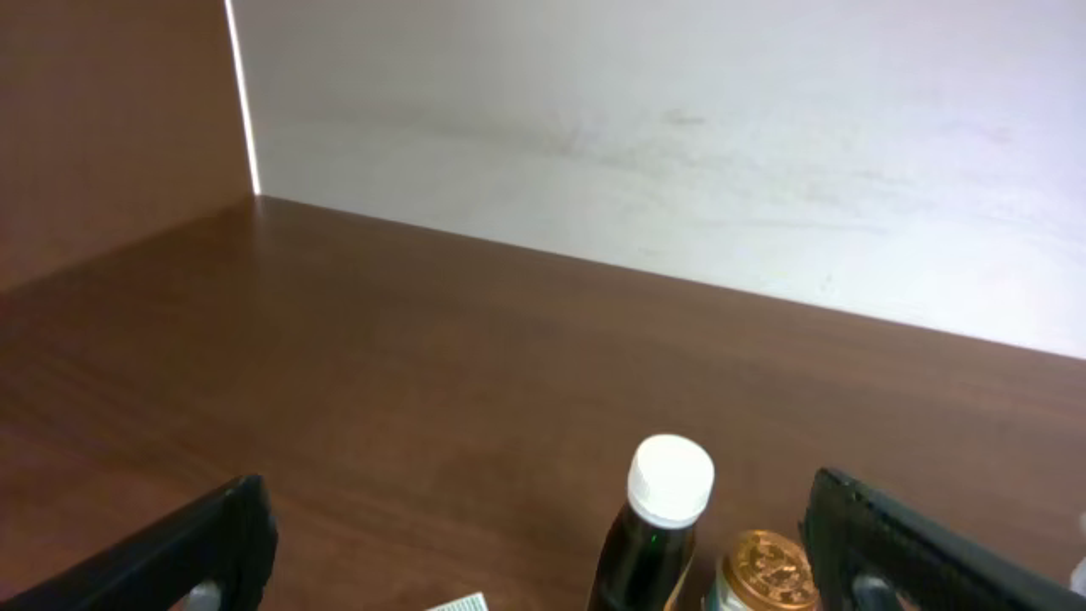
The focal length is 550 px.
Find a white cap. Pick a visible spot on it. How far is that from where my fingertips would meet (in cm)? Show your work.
Where the fingertips would meet: at (539, 502), depth ≈ 9.5 cm
White cap: at (669, 486), depth ≈ 20.0 cm
Ahead = object depth - fingertip depth = 20.0 - 9.5 = 10.5 cm
Right of the fingertips ≈ 4.6 cm
Down from the fingertips ≈ 3.1 cm
Distance = √(ahead² + right² + down²) = √(10.5² + 4.6² + 3.1²) = 11.9 cm
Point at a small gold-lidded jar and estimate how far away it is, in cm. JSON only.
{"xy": [764, 582], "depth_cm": 23.2}
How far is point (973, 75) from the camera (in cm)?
47.2
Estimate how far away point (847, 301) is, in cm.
58.7
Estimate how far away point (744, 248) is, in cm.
59.1
